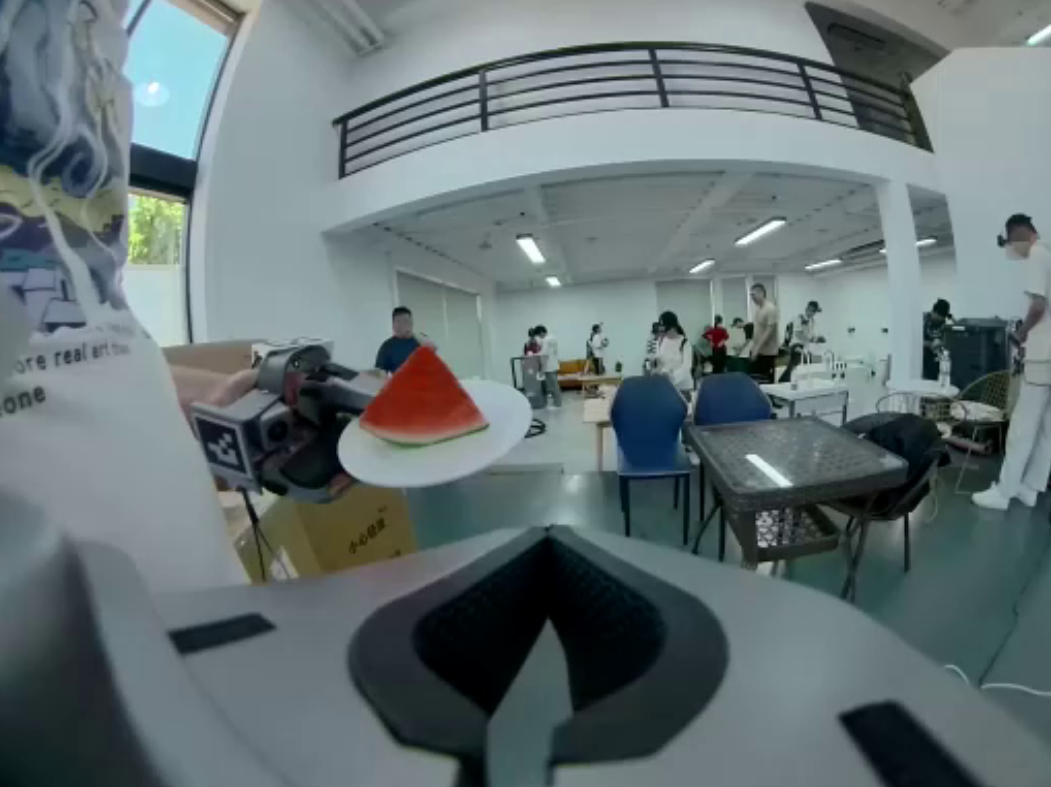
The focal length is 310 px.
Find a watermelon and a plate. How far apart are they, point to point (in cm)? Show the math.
Watermelon: at (422, 401), depth ≈ 21.8 cm
Plate: at (486, 449), depth ≈ 21.3 cm
Gap across the image ≈ 5.9 cm
Depth gap = 21.8 - 21.3 = 0.5 cm
Total distance = √(gap across the image² + depth gap²) = √(5.9² + 0.5²) = 5.9 cm
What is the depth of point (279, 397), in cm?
20.0
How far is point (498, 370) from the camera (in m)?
6.30
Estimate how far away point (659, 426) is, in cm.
170.2
